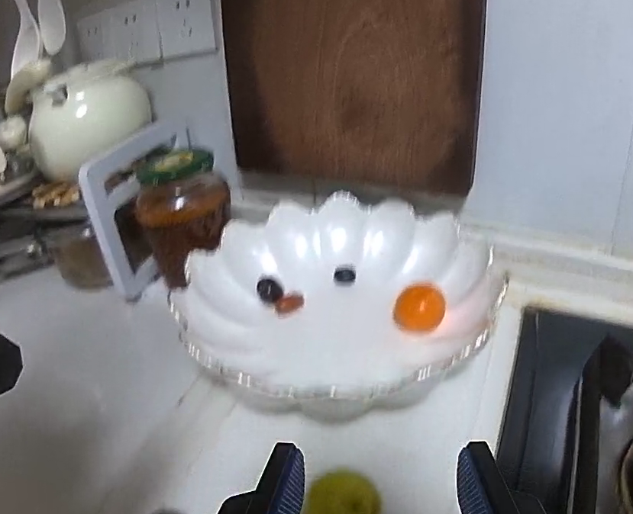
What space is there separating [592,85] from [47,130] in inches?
21.96

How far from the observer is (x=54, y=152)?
473 mm

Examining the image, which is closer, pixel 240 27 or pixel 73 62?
pixel 240 27

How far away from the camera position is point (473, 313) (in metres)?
0.382

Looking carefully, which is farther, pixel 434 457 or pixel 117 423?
pixel 117 423

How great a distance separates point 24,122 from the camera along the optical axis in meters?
0.415

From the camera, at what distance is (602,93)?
0.356 metres

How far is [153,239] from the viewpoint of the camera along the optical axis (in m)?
0.467

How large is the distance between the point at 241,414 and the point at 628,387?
11.88 inches

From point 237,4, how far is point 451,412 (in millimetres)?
444

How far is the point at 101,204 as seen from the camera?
1.458 ft

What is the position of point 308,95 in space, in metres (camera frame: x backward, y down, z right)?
(-0.463, -0.165, -0.012)

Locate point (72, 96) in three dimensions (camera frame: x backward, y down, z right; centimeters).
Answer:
(-45.6, -18.6, -27.4)

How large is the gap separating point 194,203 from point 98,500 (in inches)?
11.17

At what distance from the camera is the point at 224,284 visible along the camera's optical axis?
17.94 inches

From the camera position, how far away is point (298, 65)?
0.451 metres

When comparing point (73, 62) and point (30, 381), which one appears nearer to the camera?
point (30, 381)

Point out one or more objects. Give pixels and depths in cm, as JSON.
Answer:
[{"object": "green round fruit", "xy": [341, 505], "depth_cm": 23.9}]
